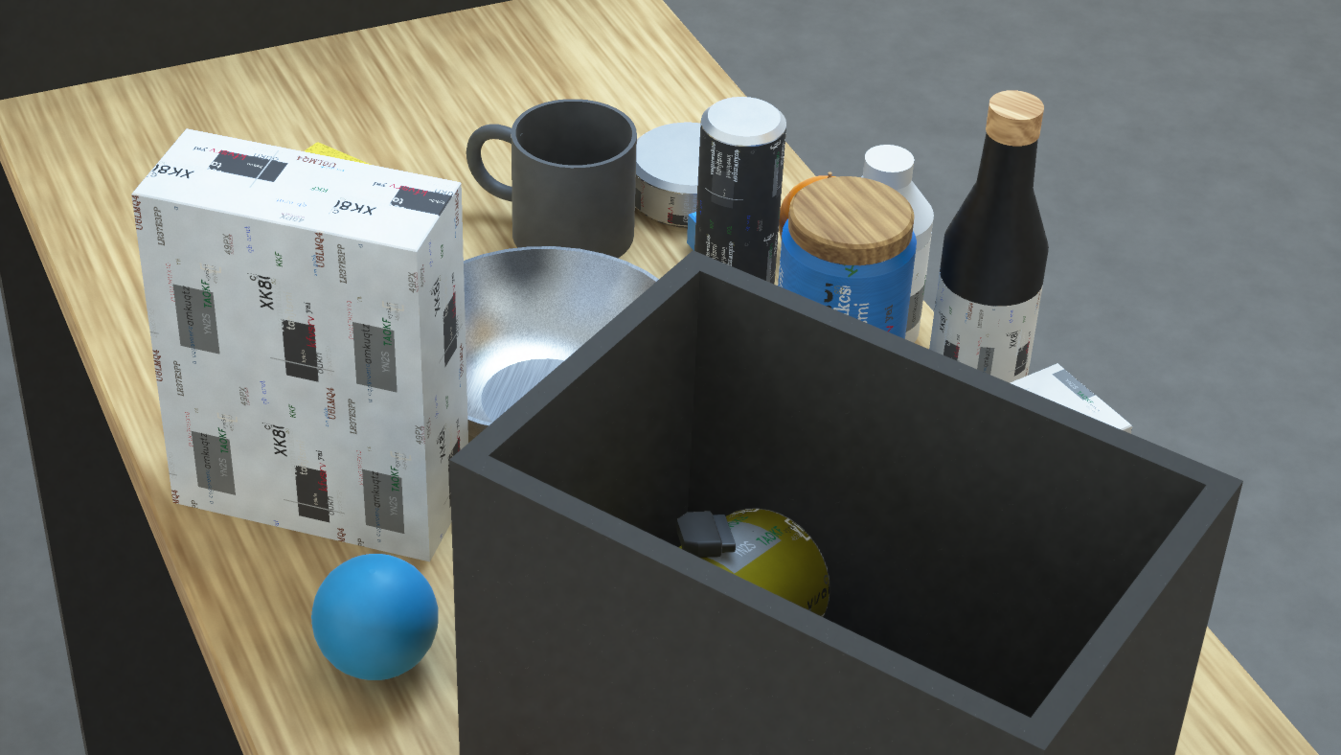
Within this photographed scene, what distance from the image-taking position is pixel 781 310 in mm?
1161

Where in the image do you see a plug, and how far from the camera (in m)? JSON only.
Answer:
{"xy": [705, 534], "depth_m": 1.139}

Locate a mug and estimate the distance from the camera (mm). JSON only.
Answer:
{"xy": [566, 192], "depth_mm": 1507}

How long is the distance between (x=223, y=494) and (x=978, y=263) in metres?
0.449

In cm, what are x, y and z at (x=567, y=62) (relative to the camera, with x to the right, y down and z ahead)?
(-7.7, -23.4, 174.6)

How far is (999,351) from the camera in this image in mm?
1359

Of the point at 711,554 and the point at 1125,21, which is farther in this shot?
the point at 1125,21

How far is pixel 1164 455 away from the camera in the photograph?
42.49 inches

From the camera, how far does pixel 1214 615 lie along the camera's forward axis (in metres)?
2.554

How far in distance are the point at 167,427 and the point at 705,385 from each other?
0.318 m

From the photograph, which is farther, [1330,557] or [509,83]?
[1330,557]

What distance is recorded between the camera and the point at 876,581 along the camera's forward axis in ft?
4.014

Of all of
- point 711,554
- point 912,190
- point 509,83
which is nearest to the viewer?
point 711,554

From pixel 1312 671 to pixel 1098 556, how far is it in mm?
1466

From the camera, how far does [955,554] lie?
1180 millimetres

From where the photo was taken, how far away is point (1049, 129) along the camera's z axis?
129.91 inches

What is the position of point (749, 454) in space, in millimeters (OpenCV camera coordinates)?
(41, 40, 1229)

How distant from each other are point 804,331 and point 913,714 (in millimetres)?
251

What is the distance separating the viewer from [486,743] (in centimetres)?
116.6
